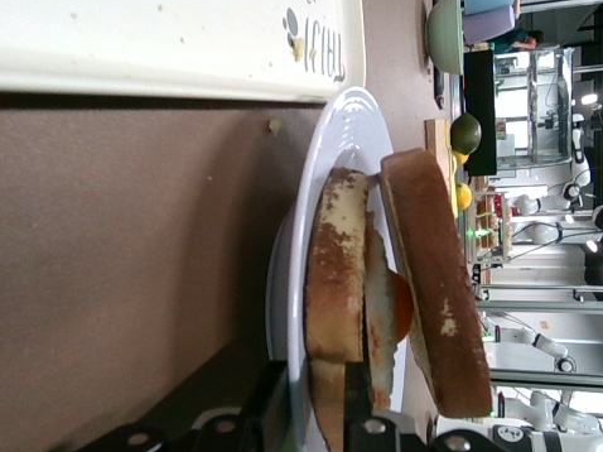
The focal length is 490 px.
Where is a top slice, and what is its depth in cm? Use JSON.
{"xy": [438, 293], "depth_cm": 16.4}
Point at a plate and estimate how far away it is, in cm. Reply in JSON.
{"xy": [356, 128], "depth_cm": 24.9}
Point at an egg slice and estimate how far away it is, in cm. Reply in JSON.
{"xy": [379, 311], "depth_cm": 18.6}
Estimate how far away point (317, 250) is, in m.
0.17
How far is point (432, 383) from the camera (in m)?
0.17
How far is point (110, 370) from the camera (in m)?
0.12
